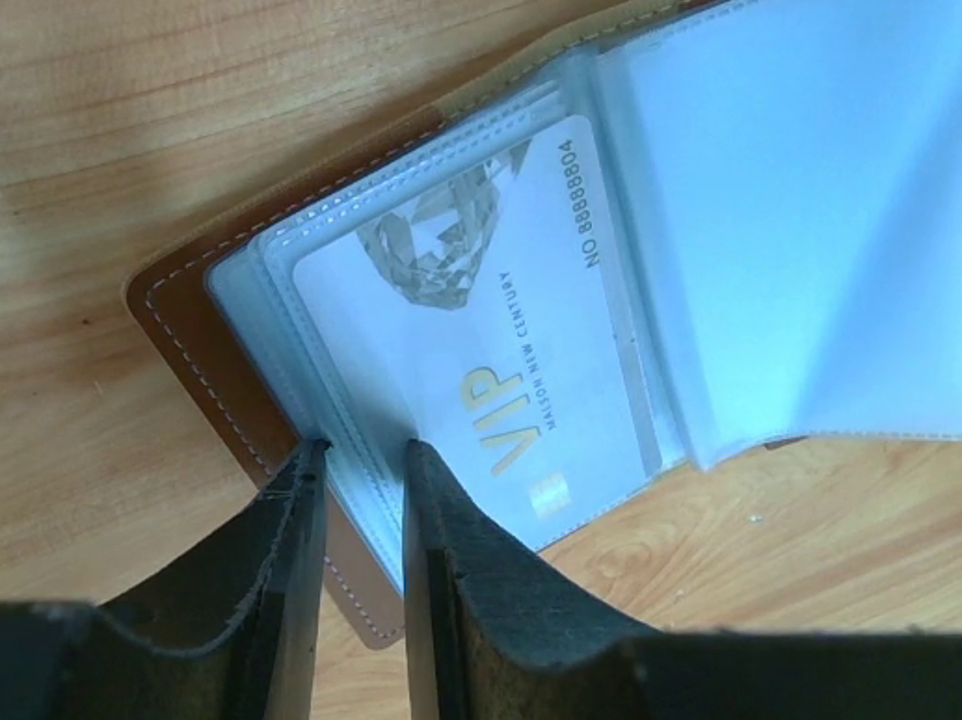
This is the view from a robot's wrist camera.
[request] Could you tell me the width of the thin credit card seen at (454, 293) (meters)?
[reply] About 0.050 m across.
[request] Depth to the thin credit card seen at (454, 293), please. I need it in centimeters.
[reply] The thin credit card seen at (454, 293) sits about 13.6 cm away.
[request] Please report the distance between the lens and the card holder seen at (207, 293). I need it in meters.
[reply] Around 0.131 m.
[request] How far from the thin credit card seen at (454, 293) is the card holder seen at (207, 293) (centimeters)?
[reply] ~4.1 cm
